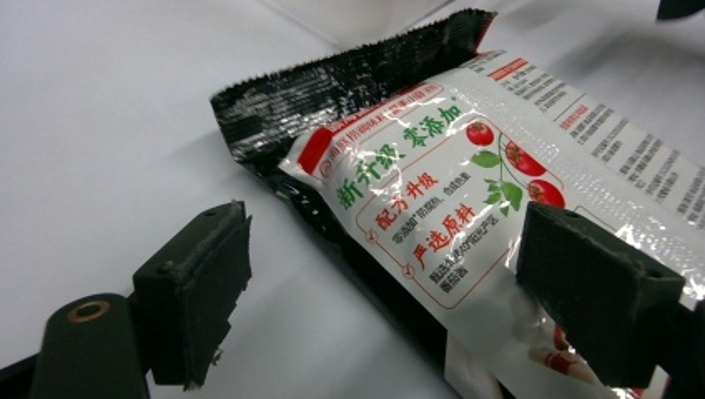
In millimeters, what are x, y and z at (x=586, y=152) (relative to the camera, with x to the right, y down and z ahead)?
(89, -18, 136)

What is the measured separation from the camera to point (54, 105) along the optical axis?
150 millimetres

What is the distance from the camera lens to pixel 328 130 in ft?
0.414

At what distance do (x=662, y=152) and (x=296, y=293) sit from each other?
0.501 feet

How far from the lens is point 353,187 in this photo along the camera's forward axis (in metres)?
0.118

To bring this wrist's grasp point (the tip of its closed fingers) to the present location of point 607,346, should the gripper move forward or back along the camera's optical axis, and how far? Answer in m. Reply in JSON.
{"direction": "back", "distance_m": 0.047}

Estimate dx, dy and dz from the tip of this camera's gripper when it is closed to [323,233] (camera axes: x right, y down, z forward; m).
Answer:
(-0.020, 0.004, 0.011)

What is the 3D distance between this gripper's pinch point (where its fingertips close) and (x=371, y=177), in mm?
16

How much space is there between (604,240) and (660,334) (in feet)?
0.060

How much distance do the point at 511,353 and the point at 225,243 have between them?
0.080 metres

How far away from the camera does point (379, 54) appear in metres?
0.157

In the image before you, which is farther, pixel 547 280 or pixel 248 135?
pixel 248 135

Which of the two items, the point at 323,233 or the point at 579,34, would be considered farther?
the point at 579,34

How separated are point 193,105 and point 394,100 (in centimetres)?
9.2

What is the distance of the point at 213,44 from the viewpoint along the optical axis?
189mm

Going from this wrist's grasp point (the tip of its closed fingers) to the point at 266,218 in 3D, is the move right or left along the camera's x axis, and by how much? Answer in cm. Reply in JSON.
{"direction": "left", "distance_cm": 4.2}

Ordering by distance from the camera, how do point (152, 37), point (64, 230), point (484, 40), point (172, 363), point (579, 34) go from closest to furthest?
point (172, 363) → point (64, 230) → point (152, 37) → point (484, 40) → point (579, 34)

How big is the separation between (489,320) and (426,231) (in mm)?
30

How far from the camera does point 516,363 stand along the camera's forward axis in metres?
0.097

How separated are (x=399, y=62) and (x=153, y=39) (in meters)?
0.127

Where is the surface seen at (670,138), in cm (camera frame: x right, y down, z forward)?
(18.7, -3.6, 21.0)

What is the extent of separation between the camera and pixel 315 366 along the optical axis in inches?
4.32

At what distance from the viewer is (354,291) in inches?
4.95

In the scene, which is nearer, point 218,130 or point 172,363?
point 172,363

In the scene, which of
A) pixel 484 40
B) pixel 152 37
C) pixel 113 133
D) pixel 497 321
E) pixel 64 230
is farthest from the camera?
pixel 484 40

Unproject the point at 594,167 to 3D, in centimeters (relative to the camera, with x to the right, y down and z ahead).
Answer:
(8.9, -1.2, 13.2)

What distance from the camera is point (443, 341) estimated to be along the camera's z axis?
0.106m
